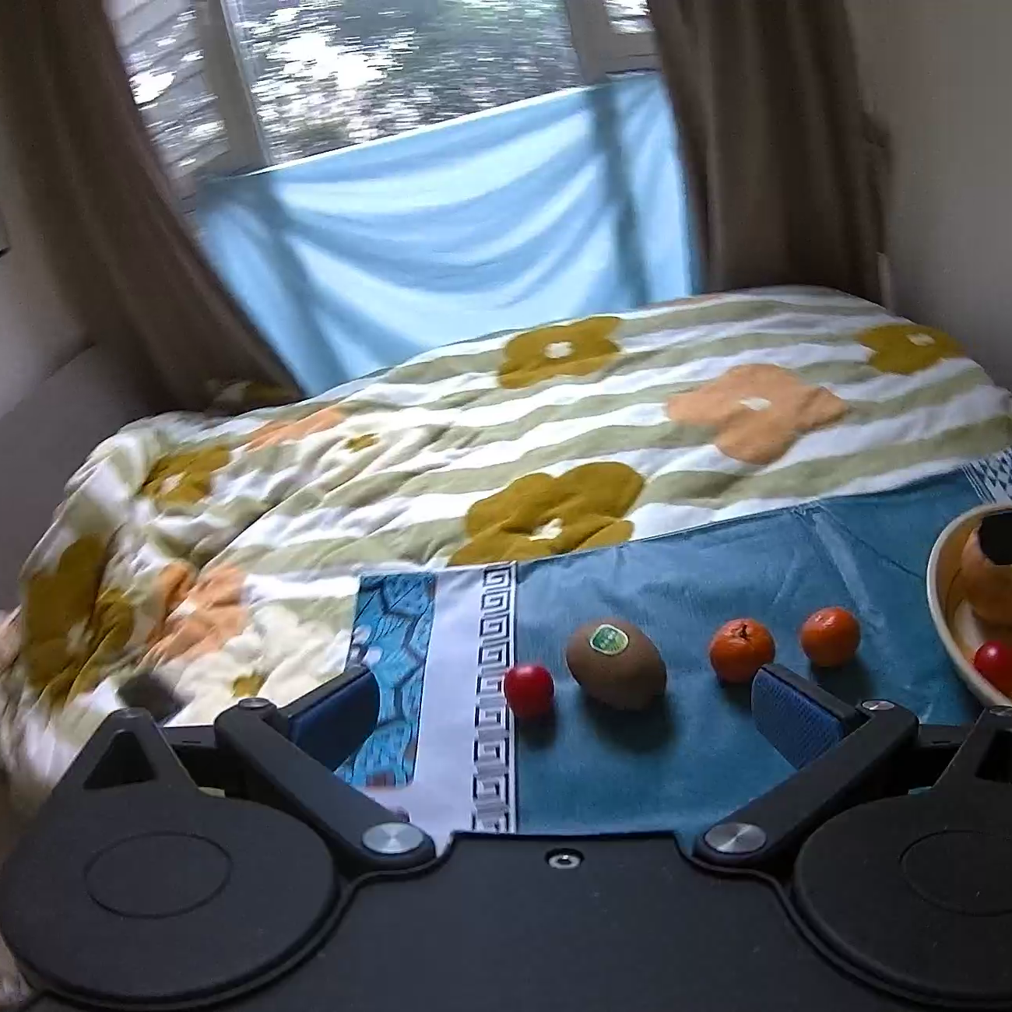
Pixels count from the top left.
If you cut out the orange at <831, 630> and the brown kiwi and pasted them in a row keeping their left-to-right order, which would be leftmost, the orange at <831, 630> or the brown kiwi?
the brown kiwi
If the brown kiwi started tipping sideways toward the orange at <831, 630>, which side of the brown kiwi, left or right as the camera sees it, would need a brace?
right
